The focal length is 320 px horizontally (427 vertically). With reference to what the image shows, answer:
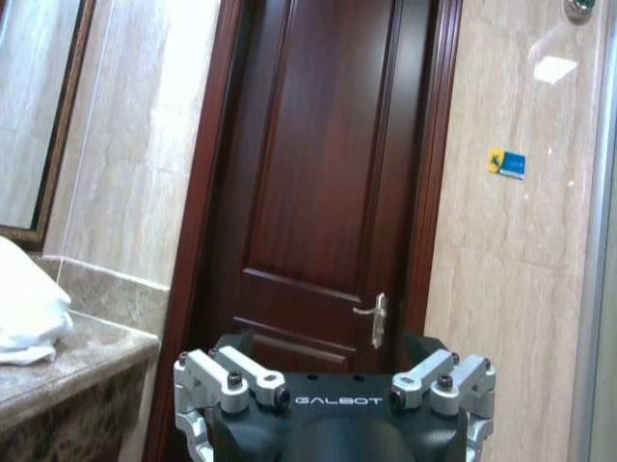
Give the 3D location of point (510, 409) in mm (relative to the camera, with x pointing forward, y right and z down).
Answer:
(986, 601, 402)

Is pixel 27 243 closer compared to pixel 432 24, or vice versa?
pixel 27 243

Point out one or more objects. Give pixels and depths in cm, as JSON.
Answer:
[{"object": "towel", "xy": [24, 317], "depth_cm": 62.5}]

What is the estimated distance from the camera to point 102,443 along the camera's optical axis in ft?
2.60

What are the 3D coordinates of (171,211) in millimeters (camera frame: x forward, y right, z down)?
(1021, -476, -64)

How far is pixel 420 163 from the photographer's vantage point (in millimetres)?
1053

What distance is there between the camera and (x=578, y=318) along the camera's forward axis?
1010mm

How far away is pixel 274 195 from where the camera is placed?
3.691ft

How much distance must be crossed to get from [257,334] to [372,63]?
844 millimetres

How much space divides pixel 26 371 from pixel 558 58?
5.259 feet

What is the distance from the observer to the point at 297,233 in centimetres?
111.5

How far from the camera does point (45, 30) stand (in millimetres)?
1026

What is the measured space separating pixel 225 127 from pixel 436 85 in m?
0.72

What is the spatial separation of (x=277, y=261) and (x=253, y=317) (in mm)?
166

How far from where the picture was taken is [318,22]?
1.18 m

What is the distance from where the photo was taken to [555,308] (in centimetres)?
101.1

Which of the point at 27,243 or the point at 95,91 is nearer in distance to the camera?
the point at 27,243
